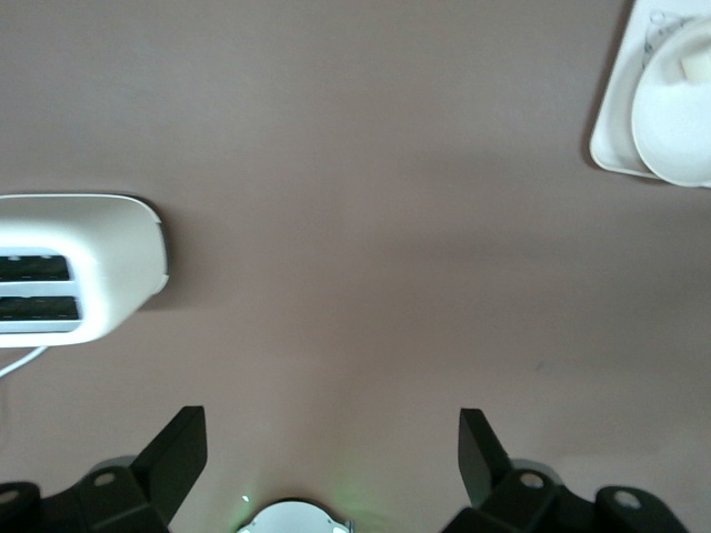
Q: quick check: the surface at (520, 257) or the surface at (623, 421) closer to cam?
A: the surface at (520, 257)
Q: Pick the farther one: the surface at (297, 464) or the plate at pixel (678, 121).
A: the surface at (297, 464)
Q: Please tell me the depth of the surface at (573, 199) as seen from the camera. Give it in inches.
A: 22.6 inches
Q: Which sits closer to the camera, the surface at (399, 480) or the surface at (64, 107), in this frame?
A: the surface at (64, 107)
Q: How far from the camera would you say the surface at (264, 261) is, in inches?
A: 22.7 inches
